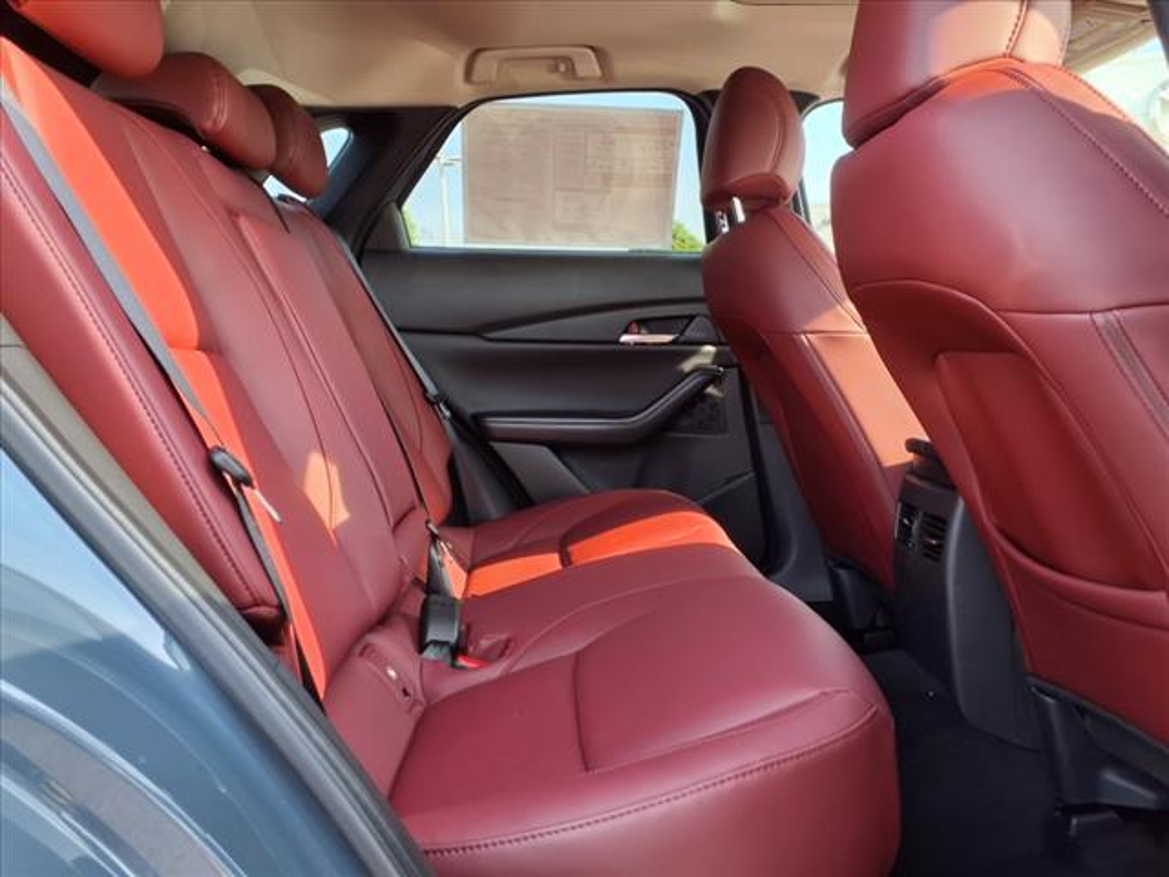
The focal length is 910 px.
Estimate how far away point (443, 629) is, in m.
1.007
